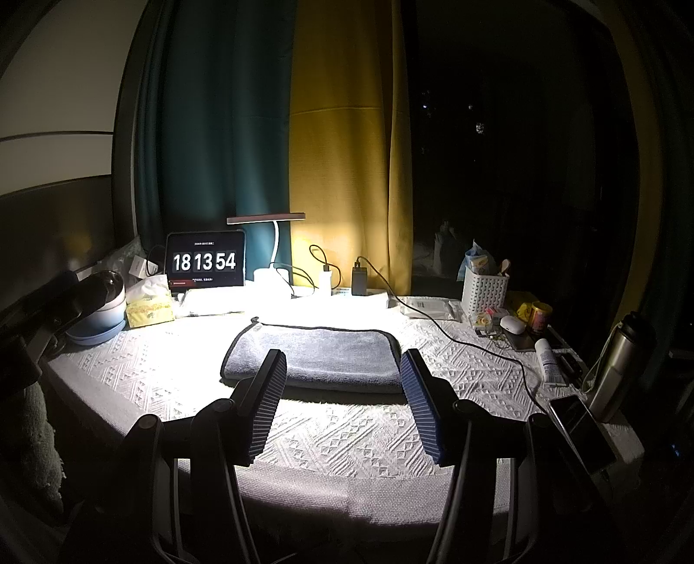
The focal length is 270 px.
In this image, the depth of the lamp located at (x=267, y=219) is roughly 48.8 centimeters.
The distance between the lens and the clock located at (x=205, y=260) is 68.4 centimeters.
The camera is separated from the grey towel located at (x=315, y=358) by 45.8 centimeters.
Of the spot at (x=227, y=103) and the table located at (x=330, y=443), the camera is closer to the table located at (x=330, y=443).
